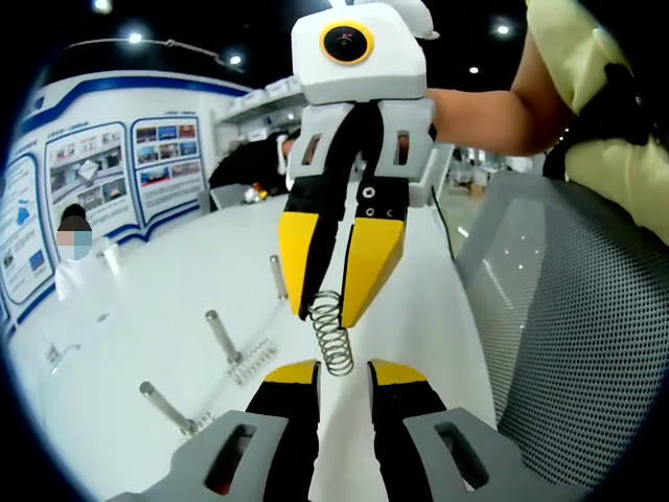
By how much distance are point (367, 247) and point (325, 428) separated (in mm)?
129

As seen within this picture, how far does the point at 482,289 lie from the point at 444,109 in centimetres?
22.0

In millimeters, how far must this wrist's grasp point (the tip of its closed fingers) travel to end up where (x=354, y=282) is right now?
56

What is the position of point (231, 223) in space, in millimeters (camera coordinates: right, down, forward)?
(-410, -126, 762)

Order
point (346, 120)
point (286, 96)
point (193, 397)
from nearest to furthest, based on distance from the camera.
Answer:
point (346, 120) < point (193, 397) < point (286, 96)

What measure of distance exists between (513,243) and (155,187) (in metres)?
2.571

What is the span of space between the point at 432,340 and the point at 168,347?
11.52 inches

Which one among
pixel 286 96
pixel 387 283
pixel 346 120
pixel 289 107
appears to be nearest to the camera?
pixel 346 120

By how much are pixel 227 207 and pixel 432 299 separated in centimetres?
141.0

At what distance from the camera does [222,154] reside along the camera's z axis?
7.980 feet

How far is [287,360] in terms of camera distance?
0.599 ft

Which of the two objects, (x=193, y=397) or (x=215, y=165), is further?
(x=215, y=165)

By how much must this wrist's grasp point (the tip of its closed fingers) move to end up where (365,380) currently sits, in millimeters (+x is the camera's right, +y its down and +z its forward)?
(17, 40, 42)

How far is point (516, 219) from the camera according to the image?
207mm

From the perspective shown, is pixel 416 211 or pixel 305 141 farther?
pixel 416 211

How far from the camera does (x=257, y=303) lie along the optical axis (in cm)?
27.0

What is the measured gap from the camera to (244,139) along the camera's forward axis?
237.0cm

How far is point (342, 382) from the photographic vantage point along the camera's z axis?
15.7cm

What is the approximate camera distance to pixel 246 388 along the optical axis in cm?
15.2

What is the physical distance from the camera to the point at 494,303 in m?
0.208

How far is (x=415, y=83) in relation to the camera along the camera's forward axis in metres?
0.087

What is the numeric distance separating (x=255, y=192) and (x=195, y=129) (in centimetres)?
186.1

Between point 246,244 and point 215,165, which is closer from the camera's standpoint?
point 246,244

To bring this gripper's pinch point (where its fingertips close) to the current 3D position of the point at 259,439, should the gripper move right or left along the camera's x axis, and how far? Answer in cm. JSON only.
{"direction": "left", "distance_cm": 2.6}

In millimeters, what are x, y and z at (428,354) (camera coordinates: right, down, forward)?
(78, 86, 171)

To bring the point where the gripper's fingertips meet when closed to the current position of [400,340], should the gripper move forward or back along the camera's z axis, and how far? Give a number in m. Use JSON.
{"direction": "forward", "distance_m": 0.076}

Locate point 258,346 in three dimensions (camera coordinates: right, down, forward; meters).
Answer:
(-0.077, 0.086, 0.189)
